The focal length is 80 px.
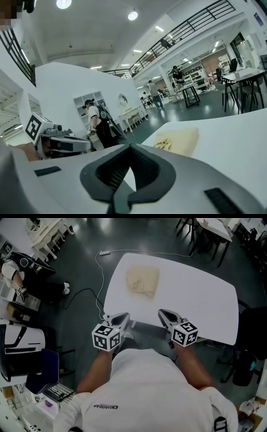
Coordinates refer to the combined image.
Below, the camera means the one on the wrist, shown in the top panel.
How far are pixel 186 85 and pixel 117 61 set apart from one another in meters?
7.071

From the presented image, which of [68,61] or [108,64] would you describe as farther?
[108,64]

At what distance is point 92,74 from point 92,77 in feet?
0.507

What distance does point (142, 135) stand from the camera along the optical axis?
7.867 feet

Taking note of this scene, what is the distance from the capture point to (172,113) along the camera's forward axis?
2.968 metres

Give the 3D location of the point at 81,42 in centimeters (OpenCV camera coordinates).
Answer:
(-340.4, -428.8, 374.9)

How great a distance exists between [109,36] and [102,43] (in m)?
0.772

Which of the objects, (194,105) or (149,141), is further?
(194,105)

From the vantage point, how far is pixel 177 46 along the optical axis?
3.179m

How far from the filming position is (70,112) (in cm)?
202.7

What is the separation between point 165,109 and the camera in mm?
3924

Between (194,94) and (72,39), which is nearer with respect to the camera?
(194,94)

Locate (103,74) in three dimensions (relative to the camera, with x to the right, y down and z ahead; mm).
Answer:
(-1298, -1414, 3137)

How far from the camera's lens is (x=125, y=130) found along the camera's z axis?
3255 millimetres

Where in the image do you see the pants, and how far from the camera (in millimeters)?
(178, 141), 421 millimeters

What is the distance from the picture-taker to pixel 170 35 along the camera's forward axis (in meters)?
3.336

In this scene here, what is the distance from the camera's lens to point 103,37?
420.3cm

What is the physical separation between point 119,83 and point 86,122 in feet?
7.404
